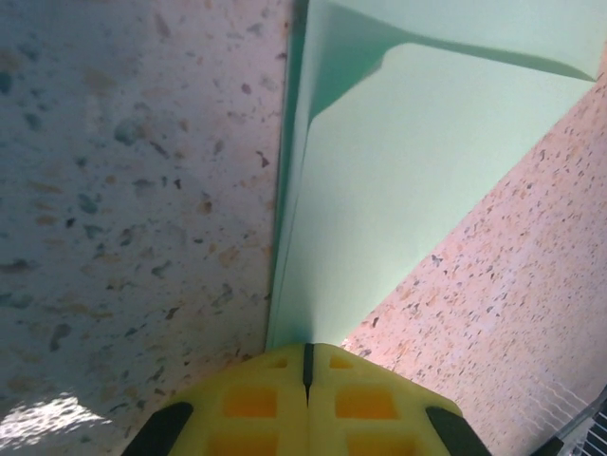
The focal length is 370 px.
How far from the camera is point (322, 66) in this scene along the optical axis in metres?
0.06

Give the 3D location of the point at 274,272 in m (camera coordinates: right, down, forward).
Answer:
(-0.006, 0.009, 0.077)

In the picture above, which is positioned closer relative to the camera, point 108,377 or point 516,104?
point 108,377

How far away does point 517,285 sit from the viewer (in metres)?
0.16

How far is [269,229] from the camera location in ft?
0.23

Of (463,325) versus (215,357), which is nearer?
(215,357)

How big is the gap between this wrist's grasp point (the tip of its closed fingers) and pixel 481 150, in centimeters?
7.3

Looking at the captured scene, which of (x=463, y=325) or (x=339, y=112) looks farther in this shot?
(x=463, y=325)

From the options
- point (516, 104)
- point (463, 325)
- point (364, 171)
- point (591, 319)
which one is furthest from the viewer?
point (591, 319)

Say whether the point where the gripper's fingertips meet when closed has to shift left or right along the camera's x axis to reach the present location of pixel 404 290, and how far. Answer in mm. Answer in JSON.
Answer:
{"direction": "right", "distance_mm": 28}

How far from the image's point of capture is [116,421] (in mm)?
71

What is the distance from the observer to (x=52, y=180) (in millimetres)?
48

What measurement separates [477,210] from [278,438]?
8.8cm

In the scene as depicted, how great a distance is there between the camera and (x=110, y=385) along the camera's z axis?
67 millimetres

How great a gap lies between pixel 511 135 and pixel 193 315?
9.8 cm

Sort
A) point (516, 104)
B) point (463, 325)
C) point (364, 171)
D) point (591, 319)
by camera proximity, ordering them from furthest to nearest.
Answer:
point (591, 319) > point (463, 325) > point (516, 104) > point (364, 171)

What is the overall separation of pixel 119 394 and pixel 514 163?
0.393ft

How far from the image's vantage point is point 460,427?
57mm

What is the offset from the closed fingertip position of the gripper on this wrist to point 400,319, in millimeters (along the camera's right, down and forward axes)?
(29, -6, 21)

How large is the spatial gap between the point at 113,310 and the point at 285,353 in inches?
1.49

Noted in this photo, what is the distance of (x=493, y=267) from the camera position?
13.6cm

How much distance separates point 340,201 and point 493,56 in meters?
0.05

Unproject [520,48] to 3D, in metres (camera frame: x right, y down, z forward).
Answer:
(0.054, -0.045, 0.091)

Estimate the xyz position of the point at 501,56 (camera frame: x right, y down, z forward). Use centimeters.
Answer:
(4.8, -4.1, 8.8)

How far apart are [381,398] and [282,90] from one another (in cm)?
5.8

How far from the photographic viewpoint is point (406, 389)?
68 millimetres

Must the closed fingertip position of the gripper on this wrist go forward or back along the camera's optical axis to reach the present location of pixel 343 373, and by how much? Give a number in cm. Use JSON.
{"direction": "back", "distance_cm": 1.9}
